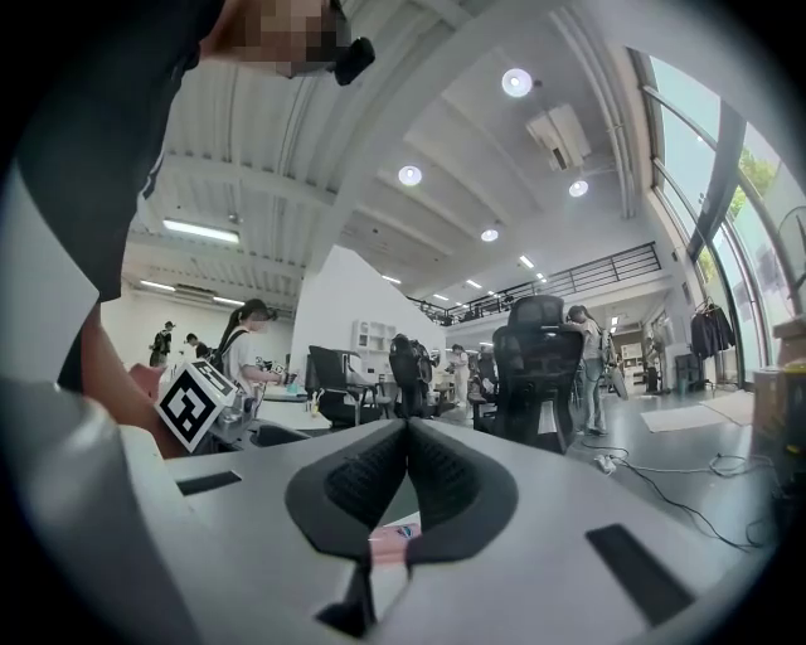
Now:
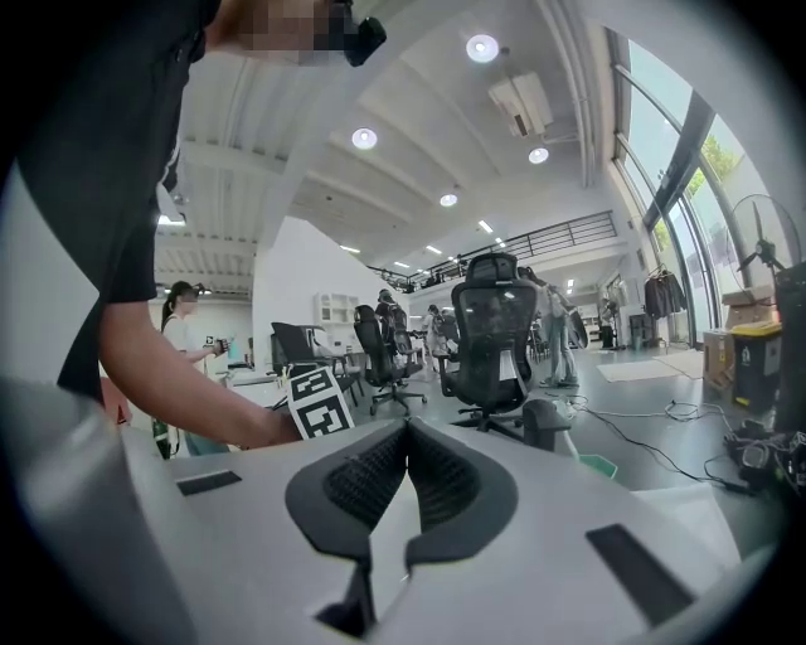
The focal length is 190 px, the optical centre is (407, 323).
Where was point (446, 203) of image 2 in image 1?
[487, 238]
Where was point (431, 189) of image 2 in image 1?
[473, 224]
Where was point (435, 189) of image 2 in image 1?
[476, 224]
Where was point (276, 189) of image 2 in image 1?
[326, 220]
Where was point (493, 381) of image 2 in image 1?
[530, 433]
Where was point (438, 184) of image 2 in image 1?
[480, 220]
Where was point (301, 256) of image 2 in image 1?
[345, 283]
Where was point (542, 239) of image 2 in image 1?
[584, 275]
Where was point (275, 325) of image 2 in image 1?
[312, 348]
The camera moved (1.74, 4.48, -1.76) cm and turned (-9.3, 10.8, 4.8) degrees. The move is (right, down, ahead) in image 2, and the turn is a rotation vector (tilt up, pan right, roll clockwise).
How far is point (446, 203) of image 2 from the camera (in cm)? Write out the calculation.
In image 1: (487, 238)
Lens distortion: too large to triangulate
Depth by eye ≈ 531.2 cm
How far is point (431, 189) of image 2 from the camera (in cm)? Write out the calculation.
In image 1: (473, 224)
Lens distortion: too large to triangulate
Depth by eye ≈ 572.7 cm
